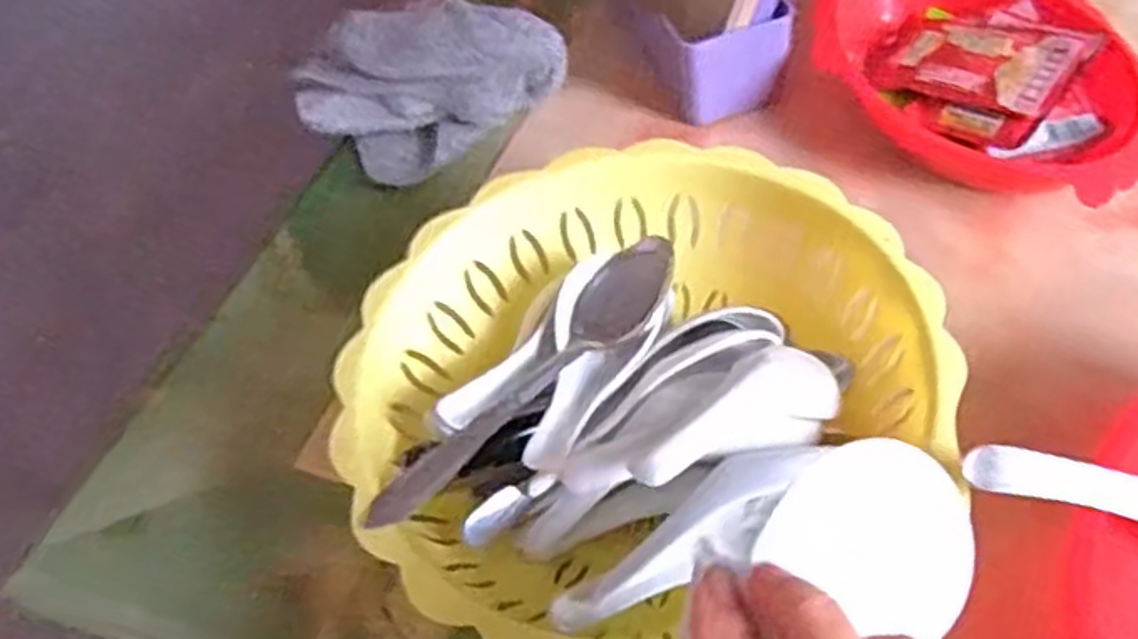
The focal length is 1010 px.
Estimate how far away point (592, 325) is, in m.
0.413
